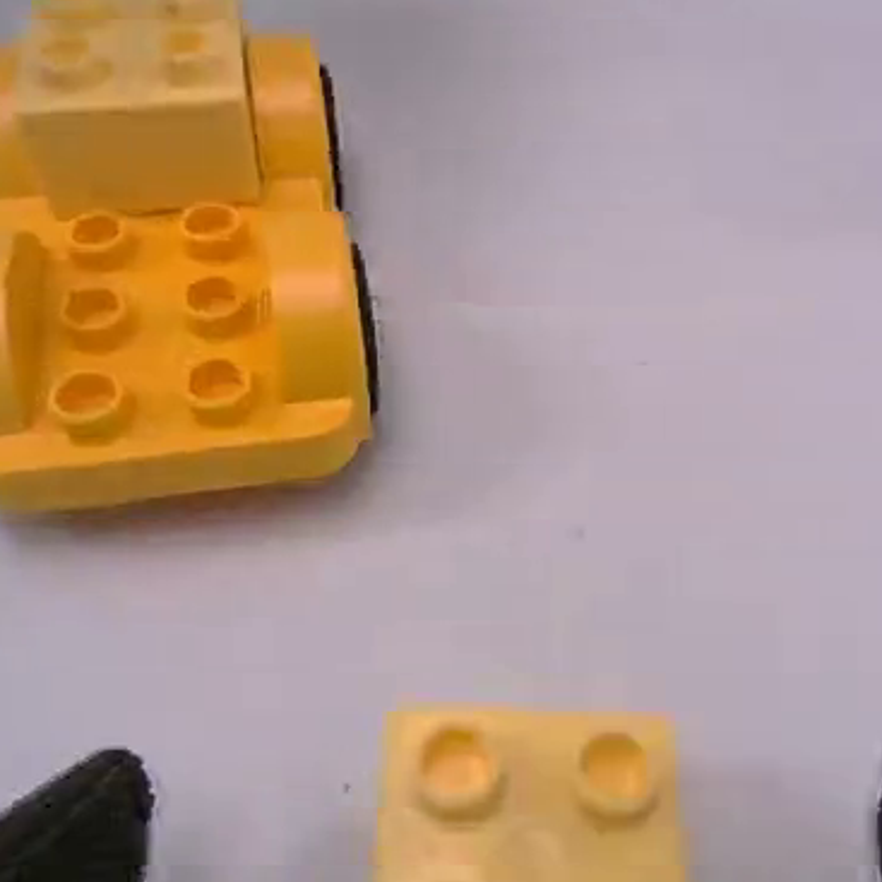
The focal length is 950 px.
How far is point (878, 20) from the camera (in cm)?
24.9
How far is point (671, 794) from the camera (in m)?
0.102
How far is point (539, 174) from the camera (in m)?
0.196
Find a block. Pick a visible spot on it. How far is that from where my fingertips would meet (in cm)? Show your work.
Where the fingertips would meet: at (521, 798), depth ≈ 9.5 cm
Block: at (529, 880), depth ≈ 9.5 cm
Ahead = object depth - fingertip depth = 9.5 - 9.5 = 0.0 cm
Right of the fingertips ≈ 0.1 cm
Down from the fingertips ≈ 0.8 cm
Straight-line distance = √(ahead² + right² + down²) = √(0.0² + 0.1² + 0.8²) = 0.8 cm
